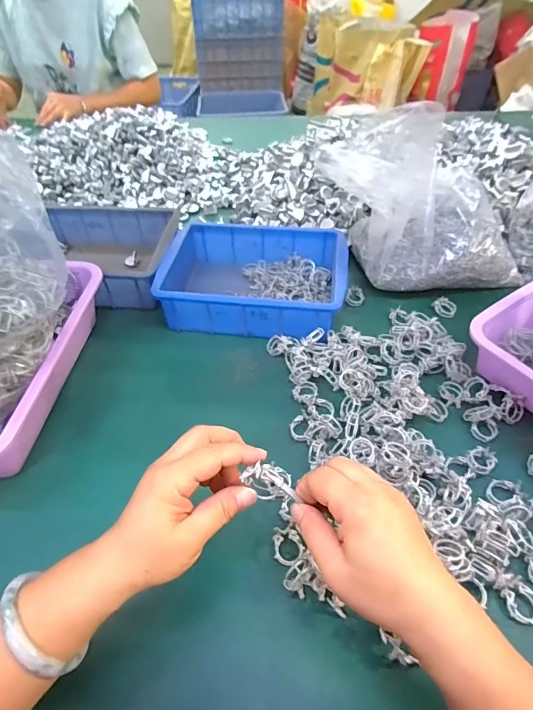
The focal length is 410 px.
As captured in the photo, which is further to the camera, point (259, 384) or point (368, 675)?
point (259, 384)

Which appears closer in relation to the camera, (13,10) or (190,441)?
(190,441)

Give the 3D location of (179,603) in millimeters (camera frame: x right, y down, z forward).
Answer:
(-74, 210, 342)

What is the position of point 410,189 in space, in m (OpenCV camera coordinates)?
(0.198, -0.228, 0.557)

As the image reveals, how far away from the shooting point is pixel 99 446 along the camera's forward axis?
43.7 cm

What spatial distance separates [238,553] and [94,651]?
130mm

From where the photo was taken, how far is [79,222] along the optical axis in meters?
0.670

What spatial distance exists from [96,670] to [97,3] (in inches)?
53.73

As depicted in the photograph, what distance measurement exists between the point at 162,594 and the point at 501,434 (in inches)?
14.72

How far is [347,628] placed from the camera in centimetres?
31.9

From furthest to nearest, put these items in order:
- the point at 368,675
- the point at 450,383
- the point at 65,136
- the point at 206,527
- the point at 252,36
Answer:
the point at 252,36
the point at 65,136
the point at 450,383
the point at 368,675
the point at 206,527

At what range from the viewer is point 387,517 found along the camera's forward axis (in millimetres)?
244

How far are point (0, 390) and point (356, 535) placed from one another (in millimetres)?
362

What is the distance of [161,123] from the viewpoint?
84.8cm

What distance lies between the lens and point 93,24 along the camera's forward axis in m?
1.038

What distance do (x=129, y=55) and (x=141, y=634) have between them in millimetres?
1320

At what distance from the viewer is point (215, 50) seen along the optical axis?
2.217 meters

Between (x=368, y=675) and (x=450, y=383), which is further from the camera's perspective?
(x=450, y=383)

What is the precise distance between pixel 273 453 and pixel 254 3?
2537 mm

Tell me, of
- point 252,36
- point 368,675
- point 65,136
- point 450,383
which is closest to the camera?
point 368,675

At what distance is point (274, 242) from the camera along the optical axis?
2.004ft

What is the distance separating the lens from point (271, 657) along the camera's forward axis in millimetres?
313

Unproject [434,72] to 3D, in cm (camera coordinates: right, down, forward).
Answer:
(92.5, -155.4, 223.6)
